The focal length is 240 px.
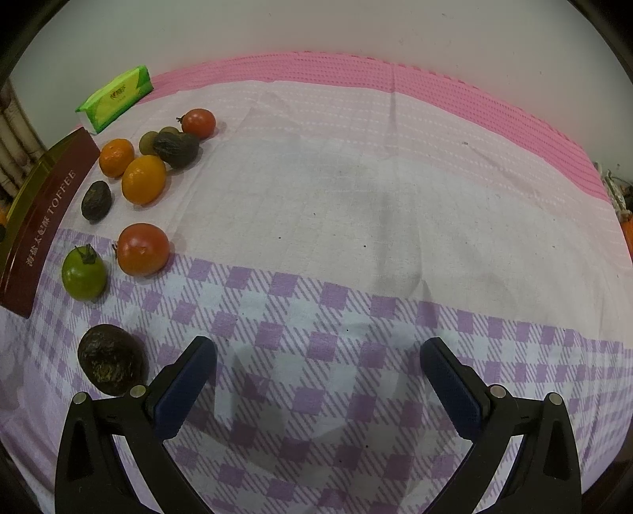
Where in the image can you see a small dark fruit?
(96, 200)

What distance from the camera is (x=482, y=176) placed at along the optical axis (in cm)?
16.6

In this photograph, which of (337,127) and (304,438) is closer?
(304,438)

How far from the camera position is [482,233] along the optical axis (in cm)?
14.1

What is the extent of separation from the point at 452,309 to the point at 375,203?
81mm

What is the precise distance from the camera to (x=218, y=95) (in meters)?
0.23

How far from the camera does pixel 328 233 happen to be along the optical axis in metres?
0.14

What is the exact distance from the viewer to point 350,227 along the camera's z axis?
0.14 metres

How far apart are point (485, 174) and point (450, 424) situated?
0.20 m

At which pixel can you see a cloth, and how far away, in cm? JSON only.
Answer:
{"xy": [356, 206], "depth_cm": 14.8}

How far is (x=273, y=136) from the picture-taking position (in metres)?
0.18

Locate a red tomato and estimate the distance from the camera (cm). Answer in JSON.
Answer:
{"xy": [199, 123], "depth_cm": 16.8}

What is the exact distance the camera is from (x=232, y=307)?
122 millimetres

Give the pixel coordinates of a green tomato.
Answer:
(84, 273)

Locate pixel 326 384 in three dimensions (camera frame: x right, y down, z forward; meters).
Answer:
(0.004, 0.055, 0.106)

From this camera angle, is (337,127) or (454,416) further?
(337,127)

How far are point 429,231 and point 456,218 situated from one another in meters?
0.03

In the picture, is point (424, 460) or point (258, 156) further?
point (258, 156)

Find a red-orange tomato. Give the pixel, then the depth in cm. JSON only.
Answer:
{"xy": [143, 249], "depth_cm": 11.2}

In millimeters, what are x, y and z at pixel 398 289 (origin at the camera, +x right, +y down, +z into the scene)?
(43, 11, 125)

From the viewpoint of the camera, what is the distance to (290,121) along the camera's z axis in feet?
0.63

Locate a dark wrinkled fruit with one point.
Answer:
(111, 360)
